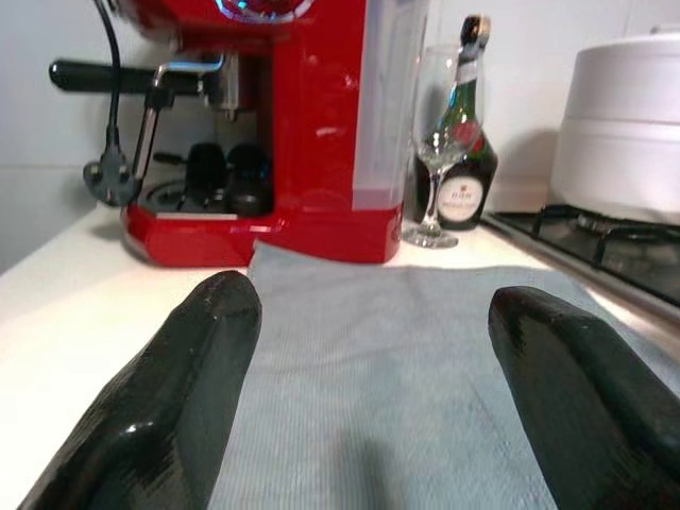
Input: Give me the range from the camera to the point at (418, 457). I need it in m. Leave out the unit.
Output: 0.169
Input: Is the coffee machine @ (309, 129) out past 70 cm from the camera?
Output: No.
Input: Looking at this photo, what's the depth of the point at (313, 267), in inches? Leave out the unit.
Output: 13.9
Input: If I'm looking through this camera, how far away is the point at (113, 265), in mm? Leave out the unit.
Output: 350
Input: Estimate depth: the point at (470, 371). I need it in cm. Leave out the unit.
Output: 22.7
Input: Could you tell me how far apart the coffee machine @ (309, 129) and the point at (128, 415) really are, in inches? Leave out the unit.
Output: 12.1
